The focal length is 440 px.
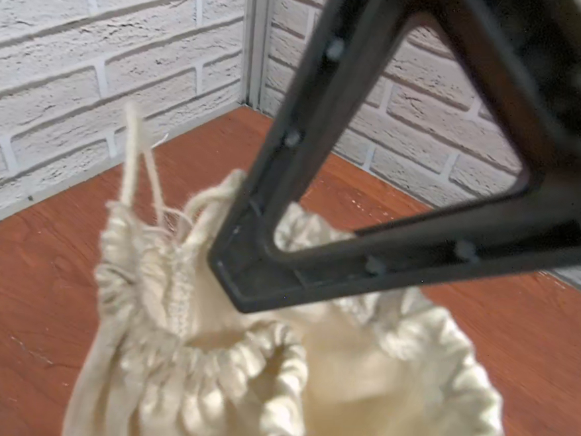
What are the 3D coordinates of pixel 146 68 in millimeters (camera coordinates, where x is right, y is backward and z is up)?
(-200, -623, 186)

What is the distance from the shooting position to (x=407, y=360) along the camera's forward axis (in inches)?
3.46

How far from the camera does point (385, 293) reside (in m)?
0.088

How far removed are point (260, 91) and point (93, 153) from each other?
0.311 meters

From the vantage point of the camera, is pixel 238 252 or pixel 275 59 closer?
pixel 238 252

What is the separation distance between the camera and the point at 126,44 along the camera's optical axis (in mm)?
585

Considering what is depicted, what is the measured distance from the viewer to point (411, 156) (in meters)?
0.674

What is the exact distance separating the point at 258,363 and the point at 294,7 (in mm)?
688

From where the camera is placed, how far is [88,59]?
21.72 inches

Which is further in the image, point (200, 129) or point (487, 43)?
point (200, 129)

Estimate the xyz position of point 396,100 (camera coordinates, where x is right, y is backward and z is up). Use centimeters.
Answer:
(14.1, -65.8, 14.5)

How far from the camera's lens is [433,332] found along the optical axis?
86 millimetres

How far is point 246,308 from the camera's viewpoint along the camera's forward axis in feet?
0.299

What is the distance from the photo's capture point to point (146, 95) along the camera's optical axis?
642mm

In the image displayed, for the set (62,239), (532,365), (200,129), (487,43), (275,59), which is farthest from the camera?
(275,59)

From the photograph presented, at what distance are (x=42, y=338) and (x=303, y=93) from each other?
0.415m

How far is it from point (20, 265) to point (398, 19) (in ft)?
1.620

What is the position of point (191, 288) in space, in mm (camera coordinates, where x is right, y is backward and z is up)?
(-23, -98, -15)

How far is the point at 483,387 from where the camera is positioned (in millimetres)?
82

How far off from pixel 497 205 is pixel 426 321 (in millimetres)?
23

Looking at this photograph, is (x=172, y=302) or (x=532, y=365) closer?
(x=172, y=302)

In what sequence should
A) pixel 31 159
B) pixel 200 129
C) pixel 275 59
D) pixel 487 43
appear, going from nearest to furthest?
1. pixel 487 43
2. pixel 31 159
3. pixel 200 129
4. pixel 275 59

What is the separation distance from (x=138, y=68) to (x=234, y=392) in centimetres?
60.1
